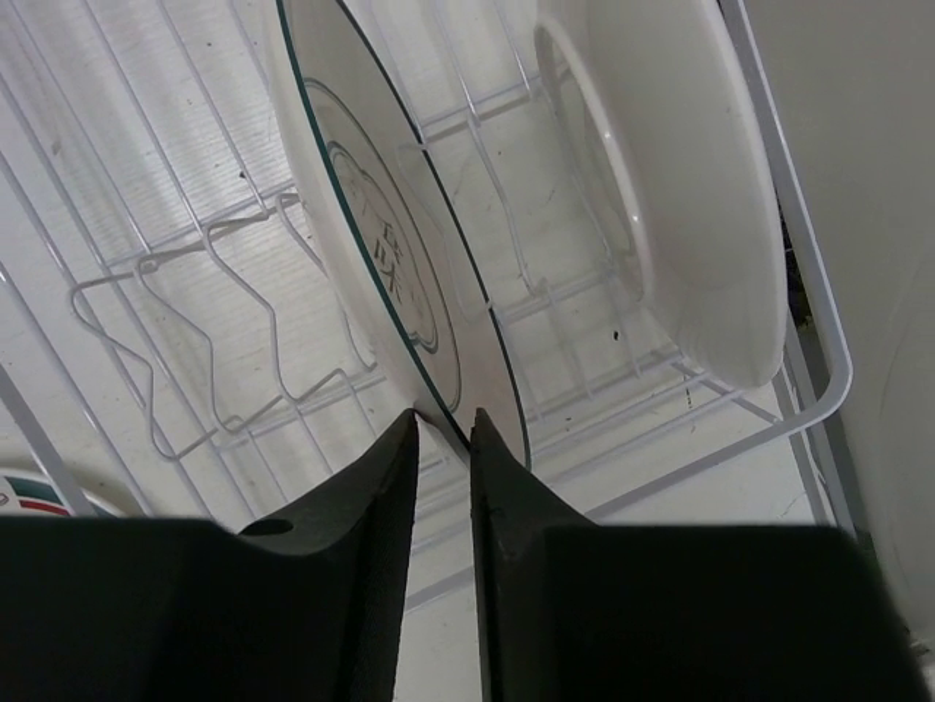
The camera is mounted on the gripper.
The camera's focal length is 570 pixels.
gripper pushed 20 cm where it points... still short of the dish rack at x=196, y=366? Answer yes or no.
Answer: no
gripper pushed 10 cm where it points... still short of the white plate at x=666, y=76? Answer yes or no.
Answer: no
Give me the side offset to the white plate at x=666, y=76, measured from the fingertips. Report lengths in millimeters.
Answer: Estimate: 53 mm to the right.
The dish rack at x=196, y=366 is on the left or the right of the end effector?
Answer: Hmm, left.
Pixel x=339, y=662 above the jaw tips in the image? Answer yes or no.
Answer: No.
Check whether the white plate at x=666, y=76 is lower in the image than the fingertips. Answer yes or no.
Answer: No.
